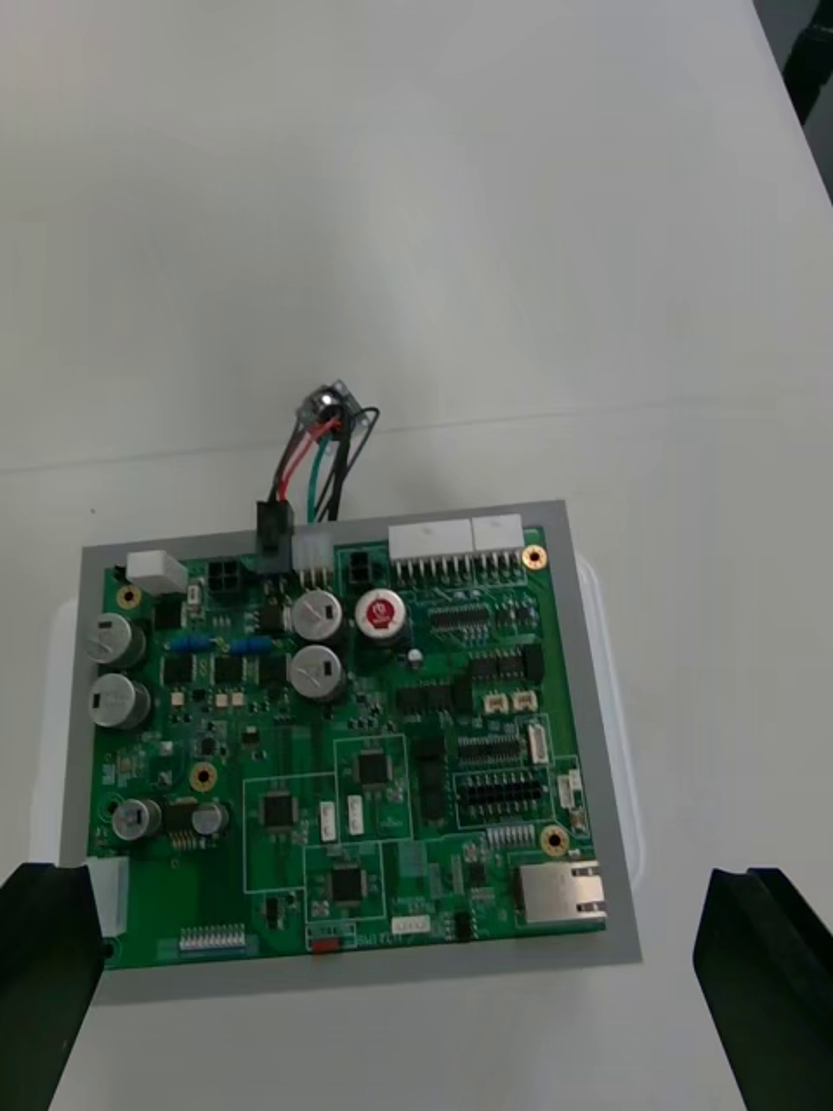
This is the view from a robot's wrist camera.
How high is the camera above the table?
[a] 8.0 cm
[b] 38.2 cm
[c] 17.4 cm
[b] 38.2 cm
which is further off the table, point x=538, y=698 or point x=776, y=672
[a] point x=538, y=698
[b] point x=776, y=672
[a] point x=538, y=698
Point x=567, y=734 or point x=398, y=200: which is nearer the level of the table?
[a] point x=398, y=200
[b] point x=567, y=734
[a] point x=398, y=200
